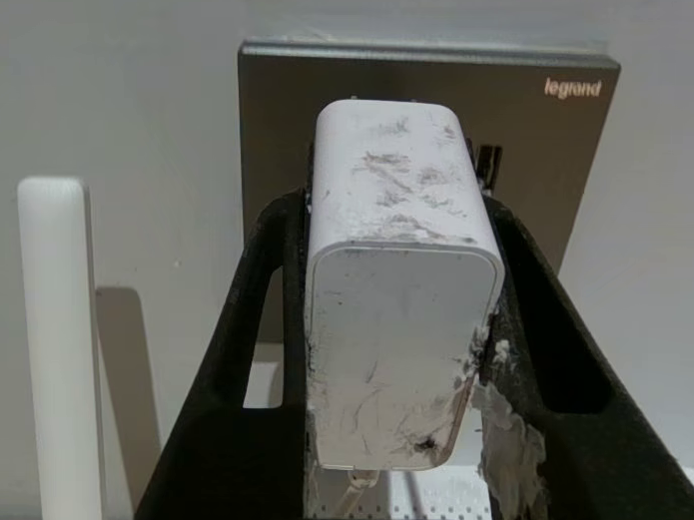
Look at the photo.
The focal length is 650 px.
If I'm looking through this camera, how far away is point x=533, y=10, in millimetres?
151 mm

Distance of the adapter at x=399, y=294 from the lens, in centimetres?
10.3 cm

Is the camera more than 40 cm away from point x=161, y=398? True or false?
False

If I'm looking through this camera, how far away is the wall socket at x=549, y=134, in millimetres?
160 mm

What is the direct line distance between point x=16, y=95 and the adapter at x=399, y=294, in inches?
4.5 in

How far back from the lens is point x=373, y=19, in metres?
0.150 m

